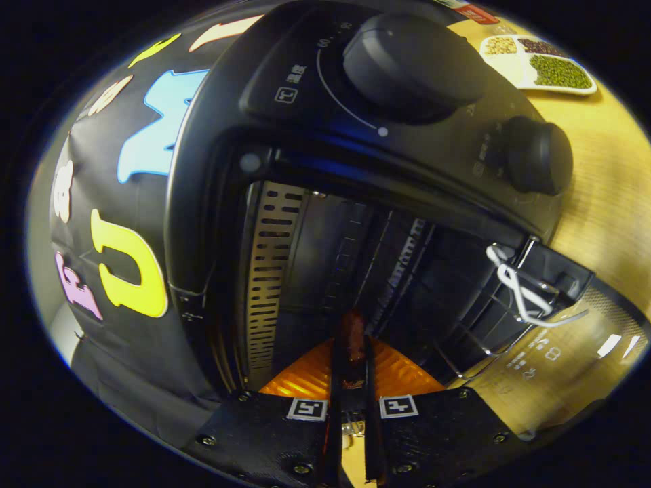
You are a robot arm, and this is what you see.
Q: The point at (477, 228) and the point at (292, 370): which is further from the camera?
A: the point at (292, 370)
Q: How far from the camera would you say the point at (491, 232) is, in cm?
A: 7.0 cm
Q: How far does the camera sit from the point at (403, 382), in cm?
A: 7.6 cm
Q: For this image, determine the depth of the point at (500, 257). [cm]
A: 7.5 cm
